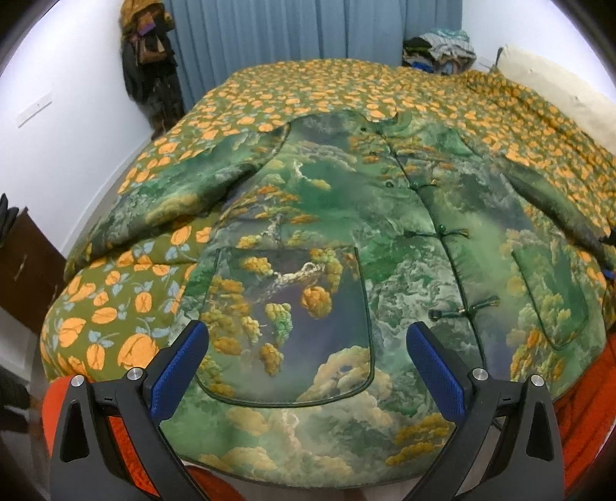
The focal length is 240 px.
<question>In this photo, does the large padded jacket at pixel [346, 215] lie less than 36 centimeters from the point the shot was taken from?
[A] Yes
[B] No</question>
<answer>[A]</answer>
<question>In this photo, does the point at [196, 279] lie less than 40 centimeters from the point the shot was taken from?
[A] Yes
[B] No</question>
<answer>[A]</answer>
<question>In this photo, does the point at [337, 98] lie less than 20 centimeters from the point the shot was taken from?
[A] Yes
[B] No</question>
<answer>[B]</answer>
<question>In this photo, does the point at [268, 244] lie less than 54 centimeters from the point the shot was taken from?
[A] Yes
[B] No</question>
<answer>[A]</answer>
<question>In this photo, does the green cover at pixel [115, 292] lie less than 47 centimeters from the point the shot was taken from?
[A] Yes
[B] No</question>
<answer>[A]</answer>
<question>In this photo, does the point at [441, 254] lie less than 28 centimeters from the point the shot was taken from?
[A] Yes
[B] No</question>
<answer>[A]</answer>
